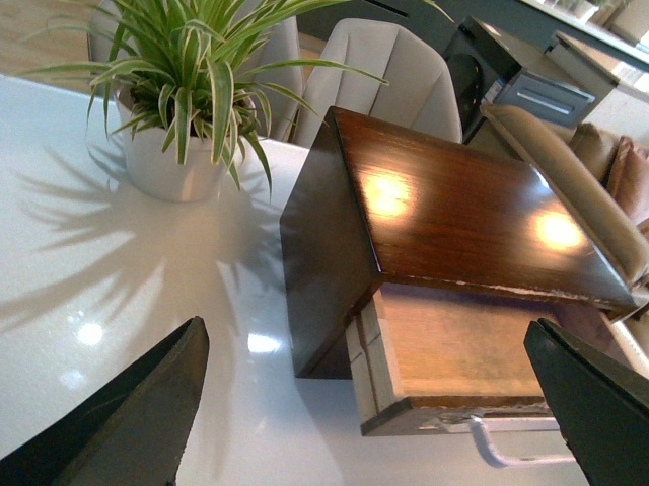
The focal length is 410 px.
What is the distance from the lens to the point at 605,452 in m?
0.077

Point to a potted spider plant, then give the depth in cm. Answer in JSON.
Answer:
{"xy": [183, 110], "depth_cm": 38.8}

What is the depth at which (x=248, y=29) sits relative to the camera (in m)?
0.459

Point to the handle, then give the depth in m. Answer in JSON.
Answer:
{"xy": [486, 443], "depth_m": 0.318}

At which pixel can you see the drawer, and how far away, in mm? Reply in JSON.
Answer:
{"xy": [446, 353], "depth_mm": 415}

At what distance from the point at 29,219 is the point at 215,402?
0.322 meters

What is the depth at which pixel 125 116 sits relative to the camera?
1.615 ft

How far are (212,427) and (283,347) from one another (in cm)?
12.5

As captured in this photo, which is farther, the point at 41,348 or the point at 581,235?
the point at 581,235

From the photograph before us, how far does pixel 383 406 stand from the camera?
1.025 ft

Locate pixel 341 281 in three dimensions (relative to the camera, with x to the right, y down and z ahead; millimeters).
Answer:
(17, 32, 388)

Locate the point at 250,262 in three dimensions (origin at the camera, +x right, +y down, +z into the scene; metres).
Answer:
(-0.102, 0.020, 0.567)

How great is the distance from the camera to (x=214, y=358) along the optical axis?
1.487 ft

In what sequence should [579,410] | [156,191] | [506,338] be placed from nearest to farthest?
[579,410] → [506,338] → [156,191]

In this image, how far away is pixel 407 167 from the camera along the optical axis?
0.464 m

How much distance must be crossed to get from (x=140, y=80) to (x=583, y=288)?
545 millimetres

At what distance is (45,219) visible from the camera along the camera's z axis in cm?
49.6

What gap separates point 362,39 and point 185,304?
85.1cm

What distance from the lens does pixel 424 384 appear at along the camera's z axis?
0.382 m

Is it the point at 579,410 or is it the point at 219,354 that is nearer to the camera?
the point at 579,410
